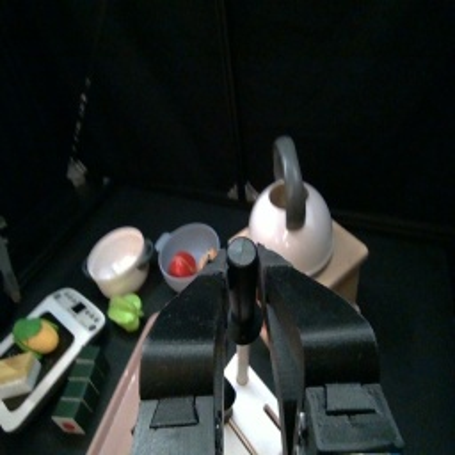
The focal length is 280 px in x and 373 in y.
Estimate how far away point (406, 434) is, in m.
0.344
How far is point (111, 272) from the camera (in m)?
0.598
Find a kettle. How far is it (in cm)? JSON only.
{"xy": [290, 217], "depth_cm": 34.5}
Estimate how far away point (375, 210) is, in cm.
55.8
